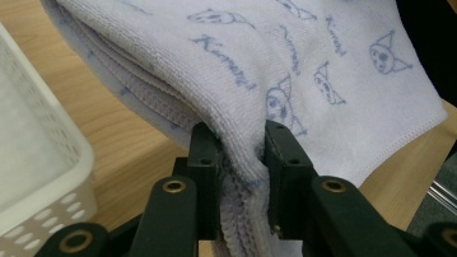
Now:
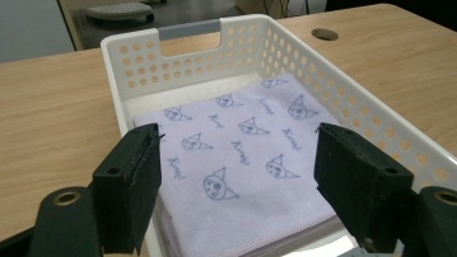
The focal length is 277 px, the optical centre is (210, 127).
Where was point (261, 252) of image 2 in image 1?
out of view
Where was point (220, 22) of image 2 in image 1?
out of view
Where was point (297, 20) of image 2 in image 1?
out of view
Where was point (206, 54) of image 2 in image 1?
out of view
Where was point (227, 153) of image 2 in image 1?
out of view
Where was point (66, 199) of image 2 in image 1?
on the gripper
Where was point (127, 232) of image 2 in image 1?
on the gripper
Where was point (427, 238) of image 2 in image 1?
on the gripper
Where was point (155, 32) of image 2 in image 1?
out of view
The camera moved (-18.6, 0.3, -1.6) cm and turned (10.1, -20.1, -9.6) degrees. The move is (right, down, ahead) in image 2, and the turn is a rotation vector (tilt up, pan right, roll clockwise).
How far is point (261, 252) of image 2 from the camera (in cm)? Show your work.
In image 1: out of view, so can't triangulate
Estimated depth ≈ 20.4 cm
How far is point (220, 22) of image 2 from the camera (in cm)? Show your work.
In image 1: out of view, so can't triangulate
Estimated depth ≈ 33.9 cm
